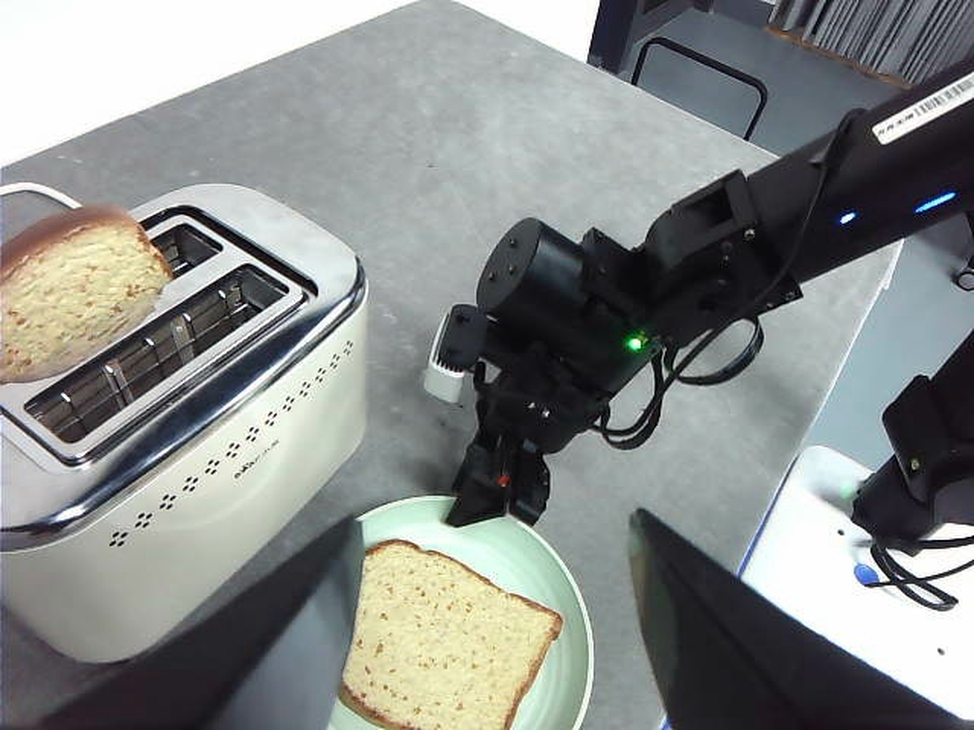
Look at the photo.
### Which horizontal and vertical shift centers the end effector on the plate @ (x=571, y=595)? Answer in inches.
right by 1.9 inches; down by 9.2 inches

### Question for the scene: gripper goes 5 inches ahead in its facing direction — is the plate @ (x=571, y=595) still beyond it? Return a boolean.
true

